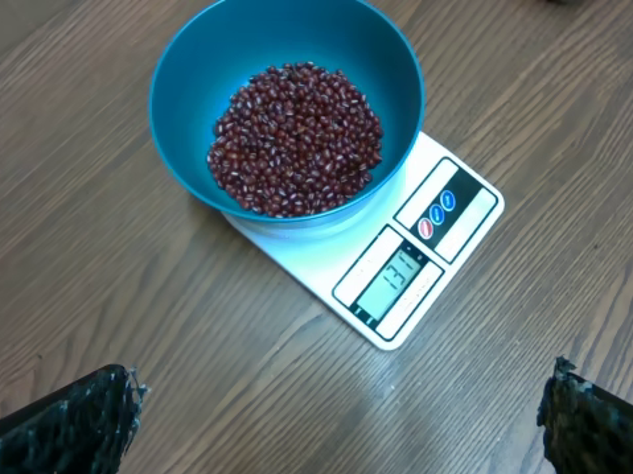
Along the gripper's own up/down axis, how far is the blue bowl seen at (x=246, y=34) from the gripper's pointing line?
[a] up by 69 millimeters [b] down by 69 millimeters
a
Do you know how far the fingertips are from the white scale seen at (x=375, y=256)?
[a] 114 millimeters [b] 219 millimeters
b
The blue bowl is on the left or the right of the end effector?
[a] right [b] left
b
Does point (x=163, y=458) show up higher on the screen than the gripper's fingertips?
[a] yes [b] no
b
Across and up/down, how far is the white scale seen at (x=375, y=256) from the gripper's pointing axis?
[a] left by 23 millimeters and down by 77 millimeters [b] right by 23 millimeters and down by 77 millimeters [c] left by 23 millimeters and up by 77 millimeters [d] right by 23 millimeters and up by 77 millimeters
b
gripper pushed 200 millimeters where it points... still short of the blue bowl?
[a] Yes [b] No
a
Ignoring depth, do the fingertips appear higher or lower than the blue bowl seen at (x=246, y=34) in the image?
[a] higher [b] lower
b
